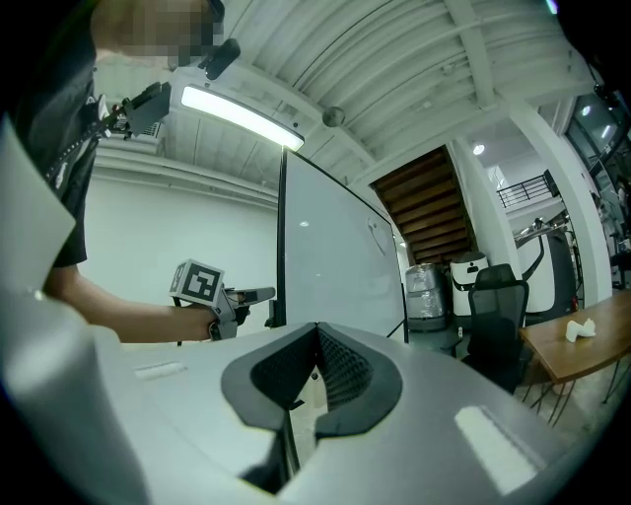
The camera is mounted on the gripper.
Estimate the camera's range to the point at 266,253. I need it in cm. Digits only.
219.1

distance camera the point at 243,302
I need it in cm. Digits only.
25.1

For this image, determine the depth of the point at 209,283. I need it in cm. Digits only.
20.2

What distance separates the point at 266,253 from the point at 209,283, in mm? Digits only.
2075

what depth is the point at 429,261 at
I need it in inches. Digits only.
100.6

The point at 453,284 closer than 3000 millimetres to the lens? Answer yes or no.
yes

